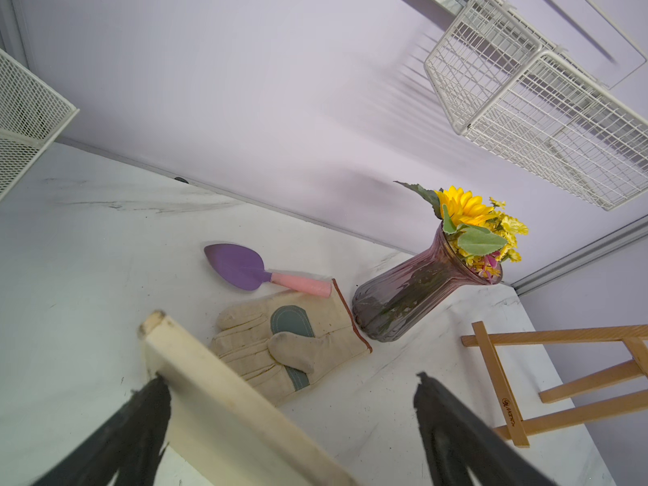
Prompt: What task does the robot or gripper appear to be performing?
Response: Possibly moving a pale wooden object

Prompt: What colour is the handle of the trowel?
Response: The handle of the trowel is pink.

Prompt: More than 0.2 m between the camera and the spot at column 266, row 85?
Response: Yep

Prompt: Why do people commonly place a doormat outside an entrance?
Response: A doormat allows people to wipe dirt and moisture from their shoes before they enter.

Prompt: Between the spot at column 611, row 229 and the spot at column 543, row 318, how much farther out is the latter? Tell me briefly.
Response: Looks like 0.111 m.

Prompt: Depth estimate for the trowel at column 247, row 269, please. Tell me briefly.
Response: Depth: 0.427 m.

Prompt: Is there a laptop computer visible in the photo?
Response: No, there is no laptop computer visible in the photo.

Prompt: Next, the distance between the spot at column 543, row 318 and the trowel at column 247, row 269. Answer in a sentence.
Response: I get 0.855 m.

